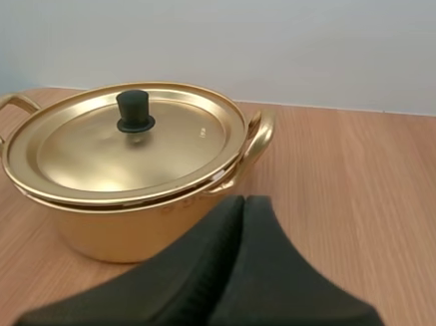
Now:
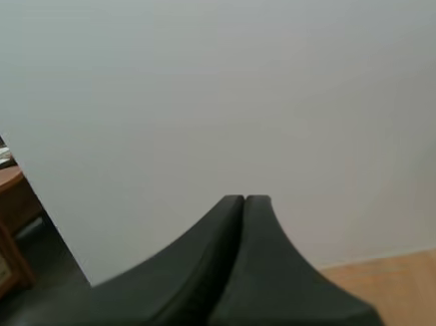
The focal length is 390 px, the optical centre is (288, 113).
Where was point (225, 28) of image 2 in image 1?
out of view
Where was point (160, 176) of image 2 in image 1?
out of view
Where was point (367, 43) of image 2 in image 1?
out of view
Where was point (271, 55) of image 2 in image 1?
out of view
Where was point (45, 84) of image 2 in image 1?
out of view
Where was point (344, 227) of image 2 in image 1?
[255, 57]
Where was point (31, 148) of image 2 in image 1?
out of view
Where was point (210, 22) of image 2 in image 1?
out of view
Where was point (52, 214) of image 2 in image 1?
out of view
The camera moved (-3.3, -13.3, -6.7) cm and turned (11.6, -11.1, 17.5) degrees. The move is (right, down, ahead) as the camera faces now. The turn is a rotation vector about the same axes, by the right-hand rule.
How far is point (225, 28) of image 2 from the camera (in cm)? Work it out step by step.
In image 1: out of view, so can't triangulate
Depth ≈ 45.8 cm
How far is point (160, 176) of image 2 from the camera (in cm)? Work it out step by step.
In image 1: out of view, so can't triangulate
Depth ≈ 53.8 cm
